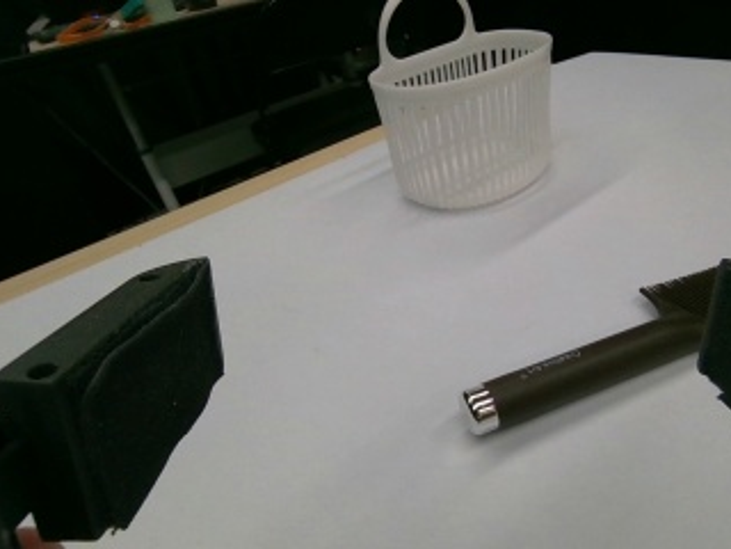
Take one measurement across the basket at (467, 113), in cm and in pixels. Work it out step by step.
Actual size: about 12.1 cm
Opposite edges: (378, 105), (549, 105)
Size in the image = 549 - 378 = 171 px
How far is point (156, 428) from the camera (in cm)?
7.3
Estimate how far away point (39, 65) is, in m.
0.960
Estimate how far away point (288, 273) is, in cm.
32.9
